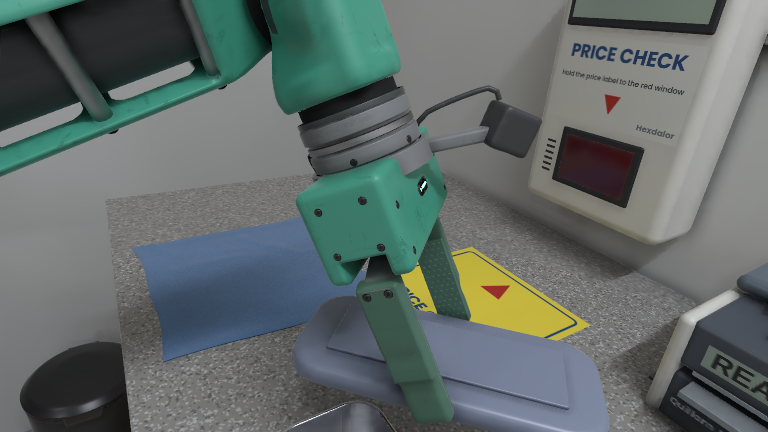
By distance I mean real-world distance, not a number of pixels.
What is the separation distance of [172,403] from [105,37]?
303 millimetres

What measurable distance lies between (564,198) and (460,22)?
0.426m

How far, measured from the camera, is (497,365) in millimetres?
281

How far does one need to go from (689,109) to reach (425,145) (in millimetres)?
370

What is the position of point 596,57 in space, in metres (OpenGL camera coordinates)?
(0.254, 0.189, -0.531)

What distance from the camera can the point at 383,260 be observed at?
0.236m

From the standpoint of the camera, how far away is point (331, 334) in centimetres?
30.1

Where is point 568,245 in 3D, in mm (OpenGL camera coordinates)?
(281, -45, -679)

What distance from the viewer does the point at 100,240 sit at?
44.70 inches

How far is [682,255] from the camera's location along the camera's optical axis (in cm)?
56.8

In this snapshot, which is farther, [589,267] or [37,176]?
[37,176]

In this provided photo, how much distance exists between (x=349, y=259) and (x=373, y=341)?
9.7 cm

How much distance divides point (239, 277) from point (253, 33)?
1.242ft

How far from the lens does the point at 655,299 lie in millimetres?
558

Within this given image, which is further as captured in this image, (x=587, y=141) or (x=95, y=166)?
(x=95, y=166)

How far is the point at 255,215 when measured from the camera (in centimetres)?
70.2

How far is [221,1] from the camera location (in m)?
0.193

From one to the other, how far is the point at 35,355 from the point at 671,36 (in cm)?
150.1

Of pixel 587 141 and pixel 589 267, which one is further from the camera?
pixel 589 267

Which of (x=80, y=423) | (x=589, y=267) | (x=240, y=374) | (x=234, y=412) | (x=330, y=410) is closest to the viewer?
(x=330, y=410)

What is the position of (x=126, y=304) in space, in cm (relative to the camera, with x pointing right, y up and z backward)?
(-27.8, -9.6, -48.1)

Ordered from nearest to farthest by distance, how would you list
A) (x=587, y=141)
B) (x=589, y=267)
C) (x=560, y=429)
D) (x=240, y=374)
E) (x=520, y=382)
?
(x=560, y=429) < (x=520, y=382) < (x=240, y=374) < (x=587, y=141) < (x=589, y=267)

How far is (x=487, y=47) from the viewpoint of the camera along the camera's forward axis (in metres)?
0.791
